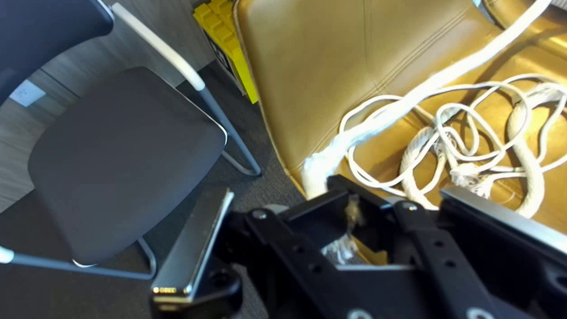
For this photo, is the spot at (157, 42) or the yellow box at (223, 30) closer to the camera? The spot at (157, 42) sits closer.
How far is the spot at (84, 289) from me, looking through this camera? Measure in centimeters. It's roughly 131.2 cm from the lens.
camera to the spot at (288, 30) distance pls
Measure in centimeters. Estimated at 34.8 cm.
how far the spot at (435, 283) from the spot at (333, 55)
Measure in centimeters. It comes to 38.8 cm.
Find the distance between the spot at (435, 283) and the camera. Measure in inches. Somewhere near 3.2 in.
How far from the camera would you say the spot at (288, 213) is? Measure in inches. Depth: 5.0 in.
